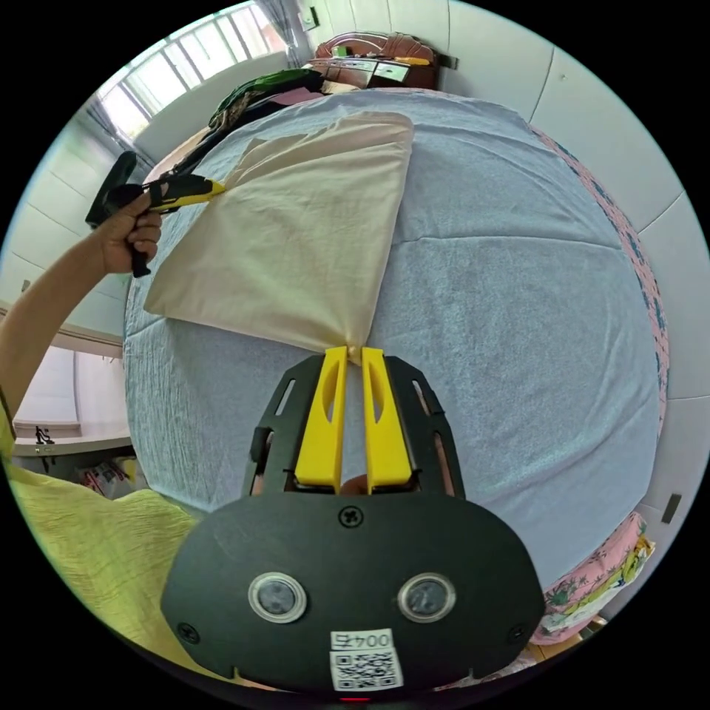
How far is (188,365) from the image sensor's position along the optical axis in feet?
0.66

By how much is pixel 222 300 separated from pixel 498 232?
32.3cm

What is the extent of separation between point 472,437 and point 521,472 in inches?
3.00

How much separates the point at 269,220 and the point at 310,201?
5.3 cm

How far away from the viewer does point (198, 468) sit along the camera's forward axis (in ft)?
0.61

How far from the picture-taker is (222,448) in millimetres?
184

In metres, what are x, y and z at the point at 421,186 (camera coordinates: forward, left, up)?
(0.193, -0.079, 0.215)

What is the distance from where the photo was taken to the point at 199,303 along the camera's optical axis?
7.68 inches

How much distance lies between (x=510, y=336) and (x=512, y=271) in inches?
2.98

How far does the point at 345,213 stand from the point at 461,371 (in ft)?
0.65

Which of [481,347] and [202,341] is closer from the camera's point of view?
[481,347]

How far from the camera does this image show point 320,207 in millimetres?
190

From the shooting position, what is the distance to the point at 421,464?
0.06 meters

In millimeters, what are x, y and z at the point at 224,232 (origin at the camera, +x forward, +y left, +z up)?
(198, 167, 161)

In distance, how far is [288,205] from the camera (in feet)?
0.64

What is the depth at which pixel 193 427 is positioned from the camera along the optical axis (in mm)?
191

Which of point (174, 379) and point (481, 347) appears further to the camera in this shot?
point (174, 379)

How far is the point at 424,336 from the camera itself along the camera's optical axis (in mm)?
174

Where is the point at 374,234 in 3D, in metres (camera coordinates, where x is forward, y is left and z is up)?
(0.182, -0.017, 0.124)

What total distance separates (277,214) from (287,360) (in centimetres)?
17.3
